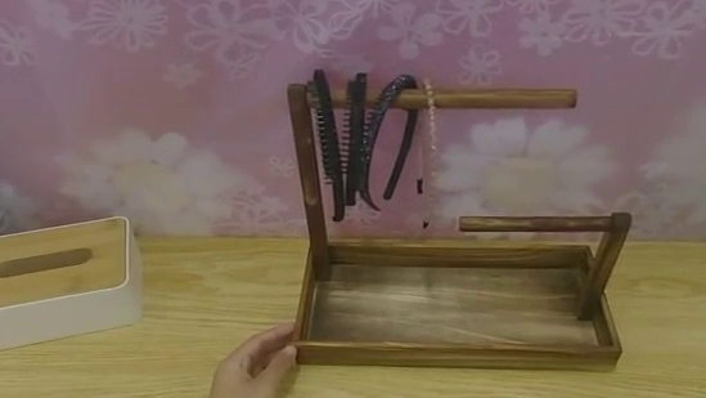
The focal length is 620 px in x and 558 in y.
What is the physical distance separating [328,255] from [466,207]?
16.3cm

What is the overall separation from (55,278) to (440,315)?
1.253ft

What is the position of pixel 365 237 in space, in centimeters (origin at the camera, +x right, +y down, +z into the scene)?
(1.5, 4.9, 70.8)

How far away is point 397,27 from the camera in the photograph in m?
0.533

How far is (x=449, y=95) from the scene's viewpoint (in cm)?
49.5

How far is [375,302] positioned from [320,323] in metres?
0.063

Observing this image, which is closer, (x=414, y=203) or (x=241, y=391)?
(x=241, y=391)

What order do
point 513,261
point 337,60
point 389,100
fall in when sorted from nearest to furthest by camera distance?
point 389,100, point 337,60, point 513,261

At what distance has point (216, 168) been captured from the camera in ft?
2.194

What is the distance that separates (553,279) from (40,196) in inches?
22.31

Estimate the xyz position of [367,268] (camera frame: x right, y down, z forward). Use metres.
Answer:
(0.016, 0.084, 0.669)

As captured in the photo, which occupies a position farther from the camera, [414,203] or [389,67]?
[414,203]

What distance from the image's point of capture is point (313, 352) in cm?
57.2

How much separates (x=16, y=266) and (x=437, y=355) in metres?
0.425

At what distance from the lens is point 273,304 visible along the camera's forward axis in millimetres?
646

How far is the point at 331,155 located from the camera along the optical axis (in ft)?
1.779

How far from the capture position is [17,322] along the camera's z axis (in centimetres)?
60.6

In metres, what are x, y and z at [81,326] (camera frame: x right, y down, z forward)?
(-0.272, 0.142, 0.624)

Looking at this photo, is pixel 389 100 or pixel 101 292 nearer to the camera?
pixel 389 100

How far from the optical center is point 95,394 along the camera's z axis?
0.567 m

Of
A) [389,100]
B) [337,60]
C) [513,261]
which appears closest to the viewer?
[389,100]

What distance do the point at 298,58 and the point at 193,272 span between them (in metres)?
0.295

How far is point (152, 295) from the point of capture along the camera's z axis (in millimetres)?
670
